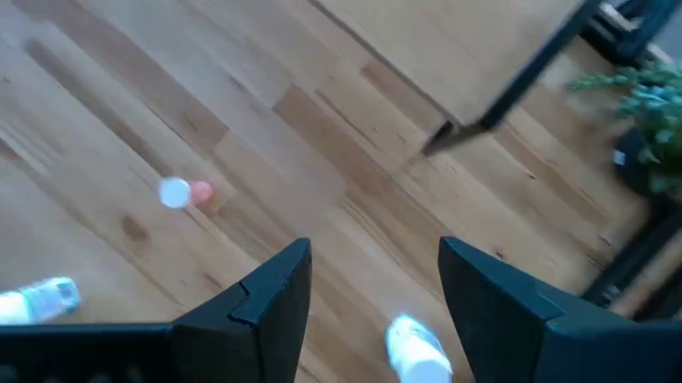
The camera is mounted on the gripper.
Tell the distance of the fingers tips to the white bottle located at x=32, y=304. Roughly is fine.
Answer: around 38 centimeters
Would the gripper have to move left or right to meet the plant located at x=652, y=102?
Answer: right
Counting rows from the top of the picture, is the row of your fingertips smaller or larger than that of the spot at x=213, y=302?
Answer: smaller
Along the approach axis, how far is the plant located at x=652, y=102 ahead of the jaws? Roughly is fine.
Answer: around 22 centimeters
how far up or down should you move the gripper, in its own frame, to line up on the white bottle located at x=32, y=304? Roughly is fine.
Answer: 15 centimeters down
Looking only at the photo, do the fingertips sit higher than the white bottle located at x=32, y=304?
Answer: yes
